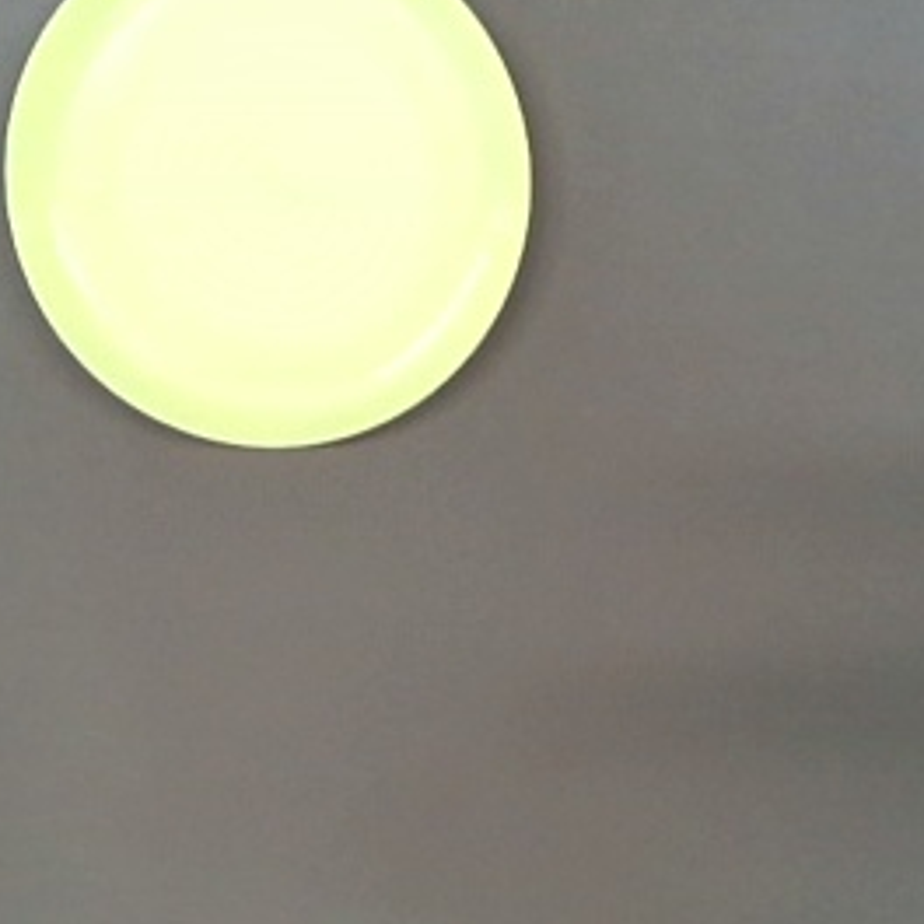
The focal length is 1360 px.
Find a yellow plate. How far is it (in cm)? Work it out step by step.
Position in the image: (271, 176)
Edge pixels: (5, 178), (530, 178)
Apparent size = 530 − 5 = 525 px
Physical size ≈ 18.7 cm
Depth = focal length × physical size / apparent size = 1360 × 18.7 / 525 = 48.4 cm
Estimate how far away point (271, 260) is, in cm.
49.7
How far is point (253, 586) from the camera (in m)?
0.529
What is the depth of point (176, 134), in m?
0.486
